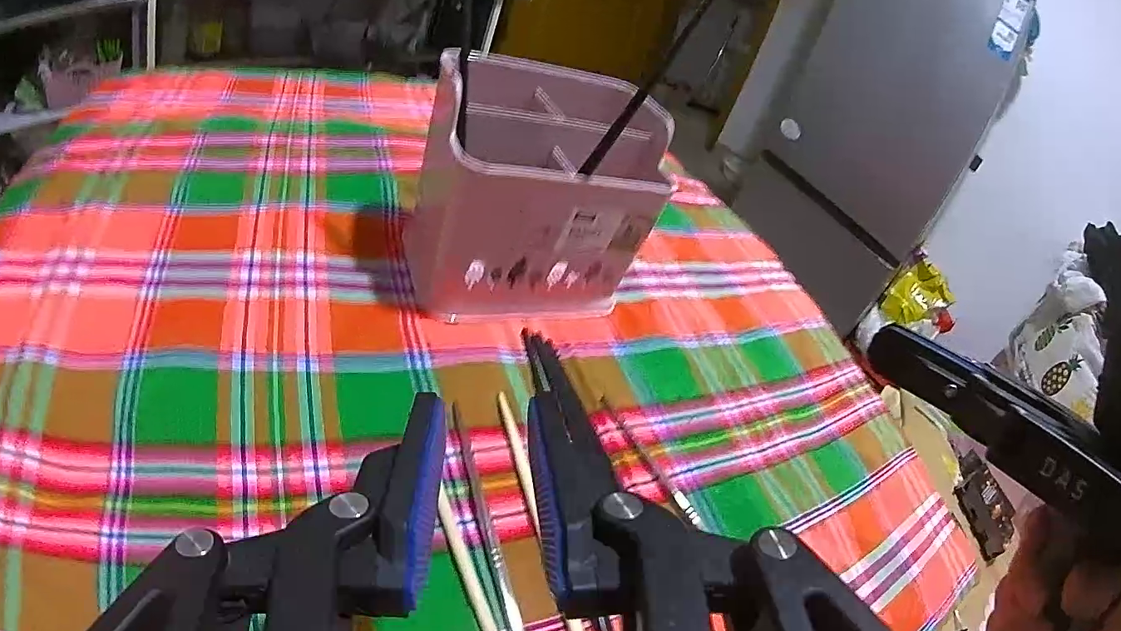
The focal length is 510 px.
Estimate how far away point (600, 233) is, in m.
0.314
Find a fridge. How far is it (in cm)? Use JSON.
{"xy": [877, 126], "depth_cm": 92.4}
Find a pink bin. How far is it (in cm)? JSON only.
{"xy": [507, 231], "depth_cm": 29.4}
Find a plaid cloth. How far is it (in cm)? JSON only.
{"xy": [180, 330], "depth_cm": 25.0}
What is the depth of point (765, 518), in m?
0.256
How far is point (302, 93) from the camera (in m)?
0.535
